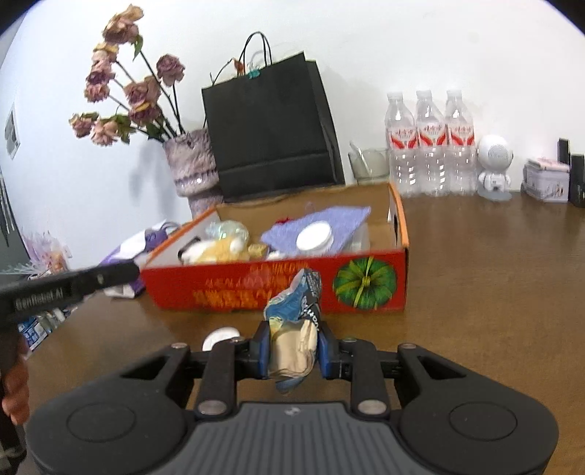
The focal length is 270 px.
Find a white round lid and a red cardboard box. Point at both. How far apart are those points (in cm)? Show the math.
White round lid: pixel (315, 238), depth ≈ 29.3 cm
Red cardboard box: pixel (368, 281), depth ≈ 23.6 cm
Difference across the image ≈ 6.1 cm
Depth difference = 29.3 − 23.6 = 5.7 cm
Distance = √(difference across the image² + depth difference²) = √(6.1² + 5.7²) = 8.3 cm
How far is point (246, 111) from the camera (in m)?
0.483
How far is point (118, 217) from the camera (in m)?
0.917
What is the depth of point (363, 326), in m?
0.245
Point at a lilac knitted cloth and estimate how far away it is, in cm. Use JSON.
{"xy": [344, 220], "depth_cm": 31.5}
